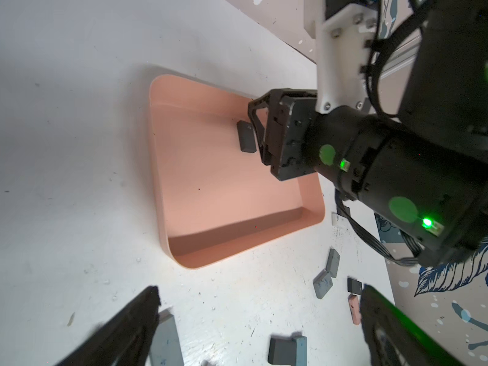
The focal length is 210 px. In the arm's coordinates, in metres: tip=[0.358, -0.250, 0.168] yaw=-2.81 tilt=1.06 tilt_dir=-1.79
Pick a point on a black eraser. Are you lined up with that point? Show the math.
Black eraser: pixel (247, 136)
Where the gripper would land if it went straight down: (151, 279)
Gap right in the image ≈ 0.100 m
Gap up in the image ≈ 0.181 m
Image right, in the arm's axes = (cos(yaw), sin(yaw)) = (cos(-2.81), sin(-2.81)) = (-0.946, -0.326)
Image up, in the arm's axes = (-sin(yaw), cos(yaw)) = (0.326, -0.946)
Move = gap right × image right + gap up × image up = 0.100 × (-0.946, -0.326) + 0.181 × (0.326, -0.946) = (-0.036, -0.204) m
New position = tip + move = (0.358, -0.250) + (-0.036, -0.204) = (0.322, -0.454) m
Length of the move = √((-0.036)² + (-0.204)²) = 0.207 m
Lined up (within 0.02 m)? 0.207 ≥ 0.02, so no
